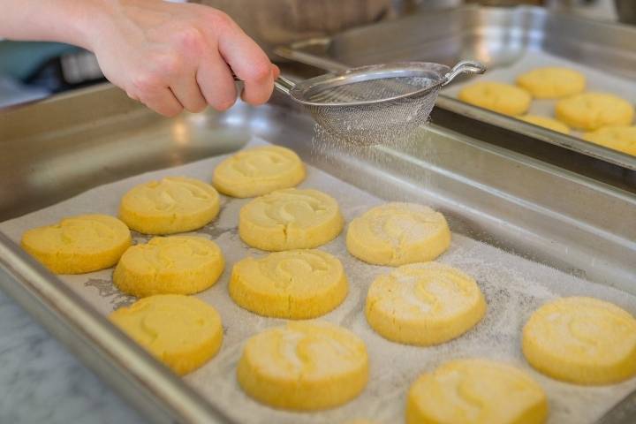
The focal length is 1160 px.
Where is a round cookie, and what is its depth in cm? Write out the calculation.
Pixel: (304, 366)
Edges: (237, 369), (367, 364)
Size in the image = √((367 - 237)² + (369 - 364)²) = 130 px
Real size ≈ 5.9 cm
Distance from the camera = focal length · real size / size in the image = 1160 · 5.9 / 130 = 52.6 cm
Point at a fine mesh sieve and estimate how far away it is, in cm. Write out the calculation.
Pixel: (374, 98)
Edges: (279, 89), (484, 70)
Size in the image = √((484 - 279)² + (89 - 70)²) = 206 px
Real size ≈ 11.5 cm
Distance from the camera = focal length · real size / size in the image = 1160 · 11.5 / 206 = 64.8 cm
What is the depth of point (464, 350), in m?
0.559
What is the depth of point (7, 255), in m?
0.555
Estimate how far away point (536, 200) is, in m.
0.636
